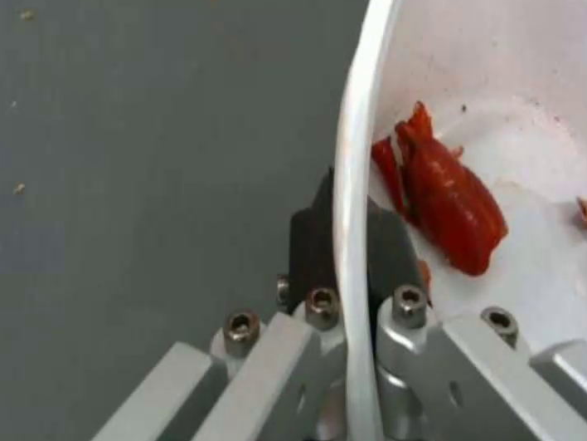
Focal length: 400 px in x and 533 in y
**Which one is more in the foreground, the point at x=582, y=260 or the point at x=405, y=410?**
the point at x=405, y=410

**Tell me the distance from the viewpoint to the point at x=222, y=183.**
6.3 inches

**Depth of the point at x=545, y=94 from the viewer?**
7.3 inches

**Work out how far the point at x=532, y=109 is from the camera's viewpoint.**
7.4 inches

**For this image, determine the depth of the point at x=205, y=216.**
6.1 inches

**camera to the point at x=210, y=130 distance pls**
6.4 inches

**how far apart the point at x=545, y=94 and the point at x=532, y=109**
0.3 inches

